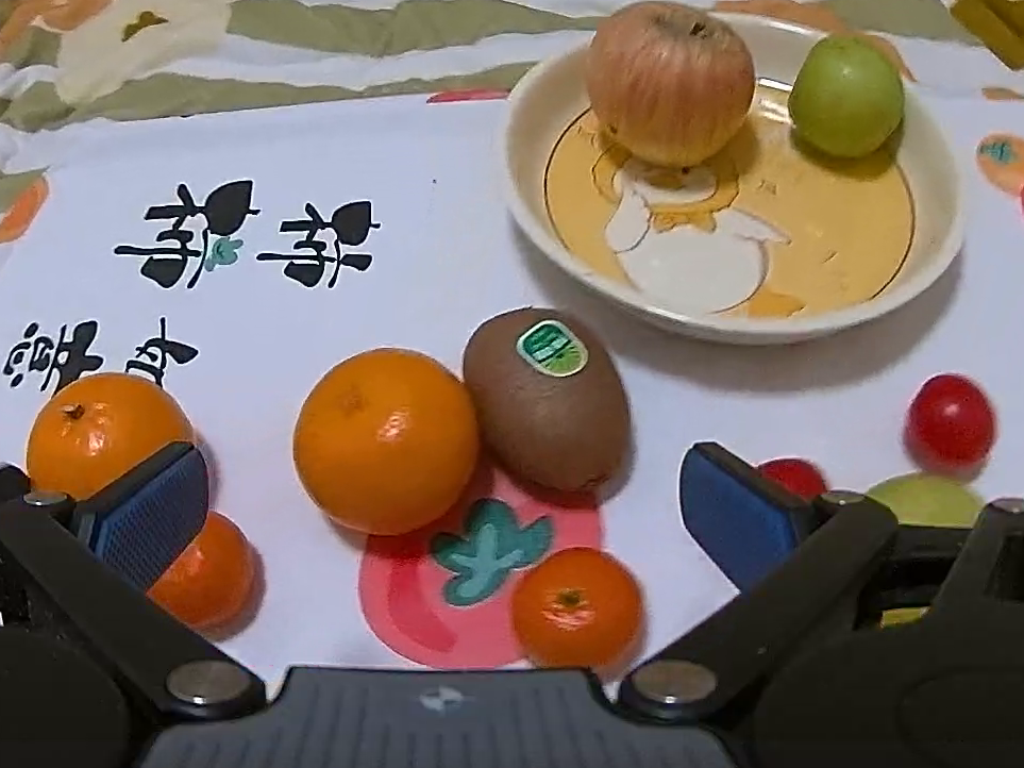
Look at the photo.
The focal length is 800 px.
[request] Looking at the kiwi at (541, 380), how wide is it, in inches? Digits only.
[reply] 1.8
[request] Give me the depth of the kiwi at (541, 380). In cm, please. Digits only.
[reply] 23.8
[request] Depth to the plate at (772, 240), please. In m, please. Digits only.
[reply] 0.300
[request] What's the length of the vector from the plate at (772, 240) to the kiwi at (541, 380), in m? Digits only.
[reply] 0.129
